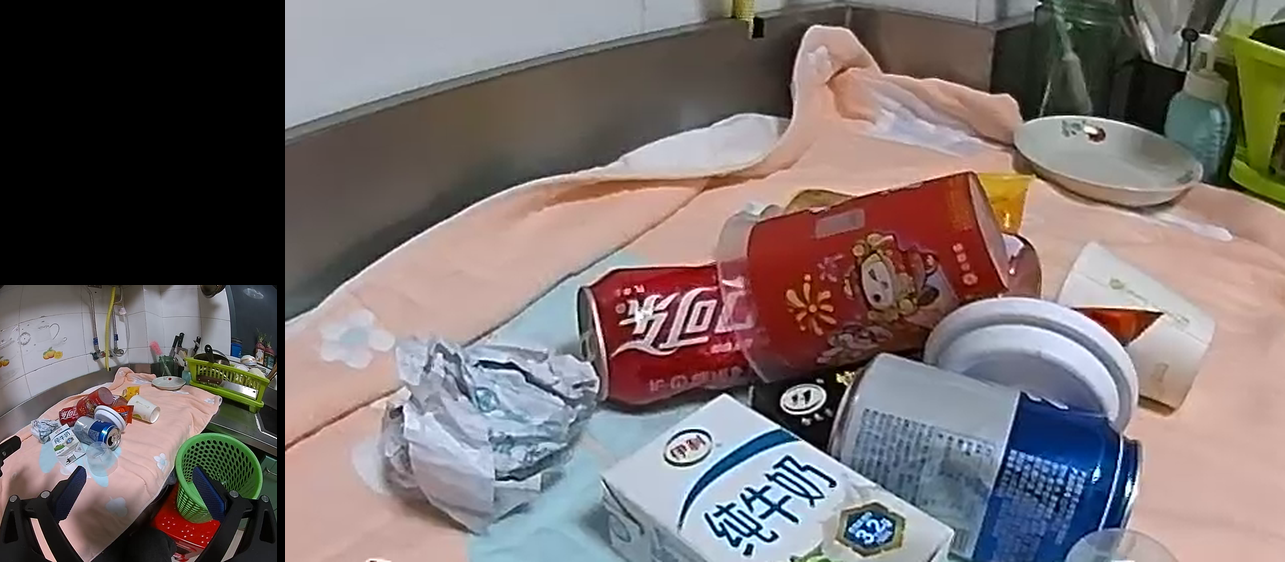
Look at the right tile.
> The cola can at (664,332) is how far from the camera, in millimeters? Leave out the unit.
353
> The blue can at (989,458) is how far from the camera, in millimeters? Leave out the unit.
273
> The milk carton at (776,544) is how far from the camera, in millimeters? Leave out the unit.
257
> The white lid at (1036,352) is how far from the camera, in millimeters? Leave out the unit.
300
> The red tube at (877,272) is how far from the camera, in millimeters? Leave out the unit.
341
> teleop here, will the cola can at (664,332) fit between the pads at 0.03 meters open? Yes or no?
no
